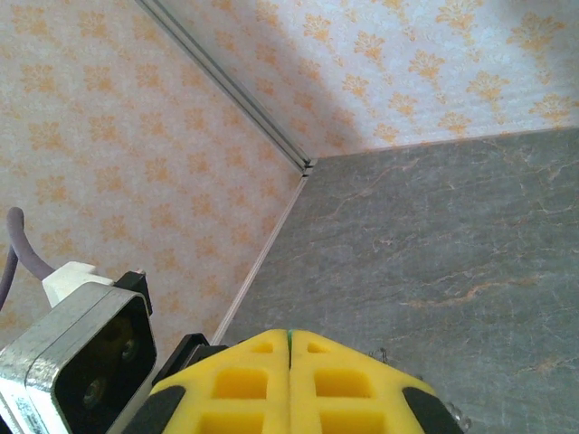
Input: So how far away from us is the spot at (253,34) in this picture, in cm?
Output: 66.6
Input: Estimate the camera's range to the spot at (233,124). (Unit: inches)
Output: 33.0
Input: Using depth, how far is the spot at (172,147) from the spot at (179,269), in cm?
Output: 26.4
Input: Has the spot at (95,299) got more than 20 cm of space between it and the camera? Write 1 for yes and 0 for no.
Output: 0
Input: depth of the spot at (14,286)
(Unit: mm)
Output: 577
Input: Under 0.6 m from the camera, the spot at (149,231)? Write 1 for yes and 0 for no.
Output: 0
